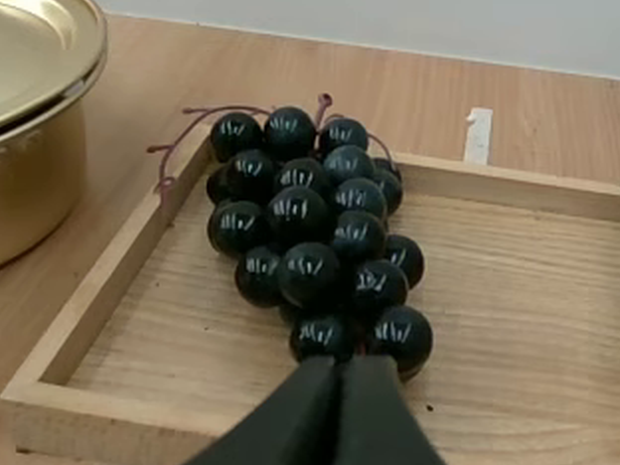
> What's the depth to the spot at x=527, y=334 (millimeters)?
Around 279 millimeters.
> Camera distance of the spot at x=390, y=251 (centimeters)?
Around 26.8 centimeters.
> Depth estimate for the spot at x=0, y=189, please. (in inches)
Around 11.7 inches.
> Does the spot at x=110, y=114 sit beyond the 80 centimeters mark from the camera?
No.
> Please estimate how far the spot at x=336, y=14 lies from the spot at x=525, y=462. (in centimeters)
Around 31.5 centimeters.
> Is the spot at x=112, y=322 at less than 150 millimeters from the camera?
No.
